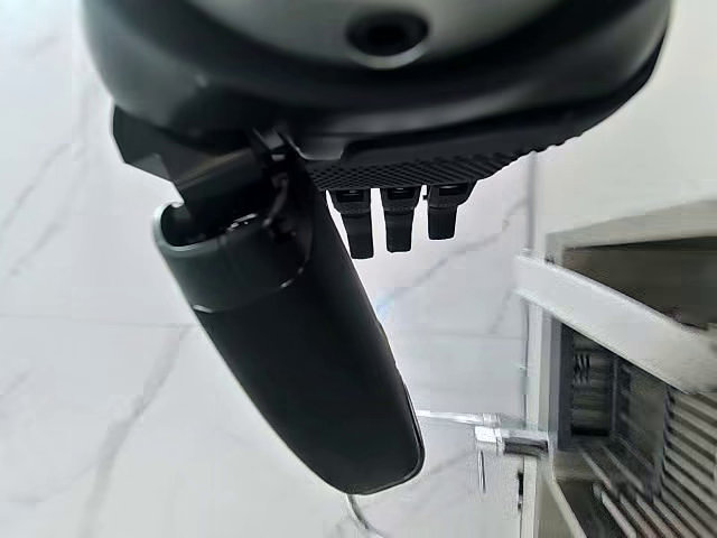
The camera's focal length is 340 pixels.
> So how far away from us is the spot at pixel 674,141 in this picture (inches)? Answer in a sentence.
The camera is separated from the spot at pixel 674,141 by 9.3 inches.
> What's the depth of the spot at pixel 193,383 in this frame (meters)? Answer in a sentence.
Along the camera's viewing axis, the spot at pixel 193,383 is 0.636 meters out.
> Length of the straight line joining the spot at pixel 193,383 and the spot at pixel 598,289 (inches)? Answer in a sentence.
The distance separating the spot at pixel 193,383 and the spot at pixel 598,289 is roughly 25.5 inches.
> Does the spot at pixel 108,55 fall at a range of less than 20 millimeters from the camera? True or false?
false
